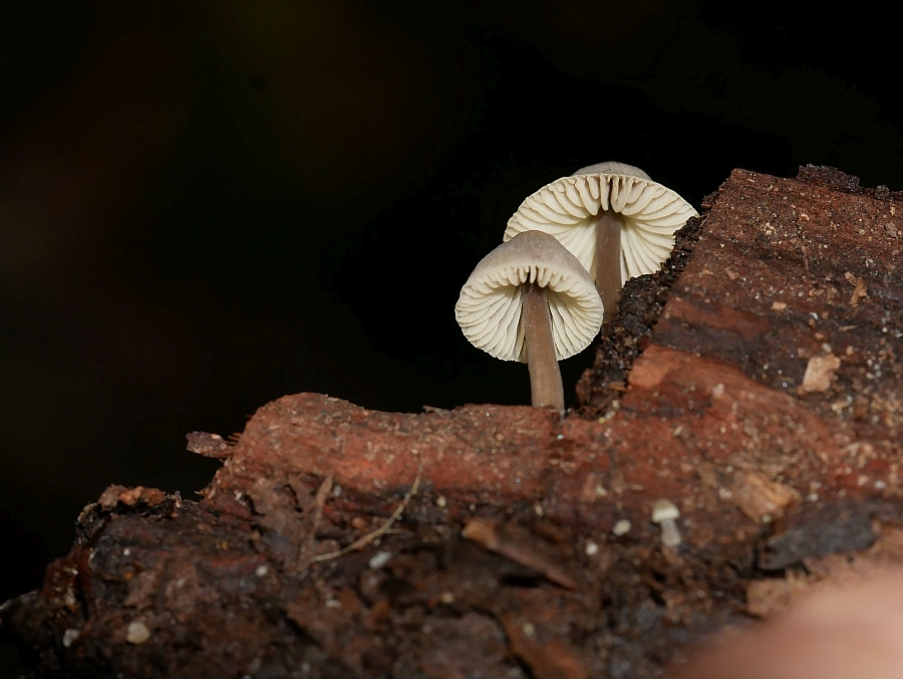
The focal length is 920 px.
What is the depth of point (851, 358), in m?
0.07
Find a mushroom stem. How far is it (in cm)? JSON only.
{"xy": [541, 349], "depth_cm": 8.4}
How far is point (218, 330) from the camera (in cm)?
10.6
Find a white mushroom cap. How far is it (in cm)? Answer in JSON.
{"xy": [615, 196], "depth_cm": 8.7}
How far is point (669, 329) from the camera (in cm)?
6.8
